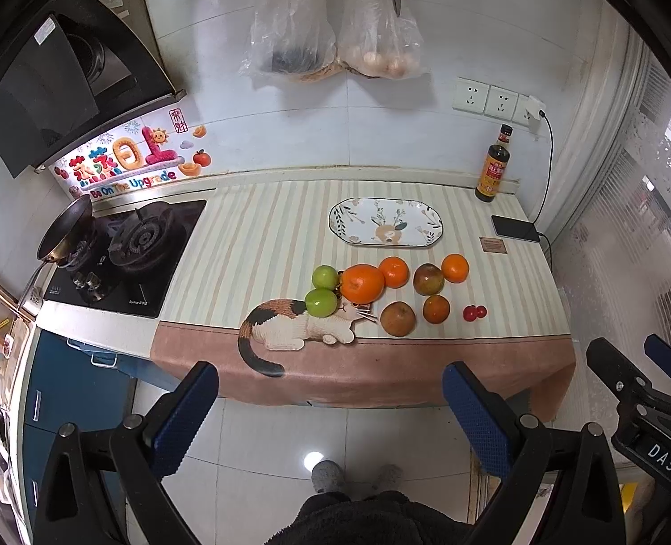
lens-to-point at x=403, y=398 distance ... 20.8 inches
the point at x=120, y=184 ↔ the point at x=268, y=461 distance ... 51.7 inches
sensor-to-point at x=213, y=164 distance ... 29.3 inches
camera proximity the point at x=268, y=461 vs the point at x=450, y=138 ... the point at x=450, y=138
real distance the point at x=213, y=164 to the point at x=450, y=138 ... 27.6 inches
proximity winner the point at x=263, y=429 vs the point at x=120, y=184 ... the point at x=120, y=184
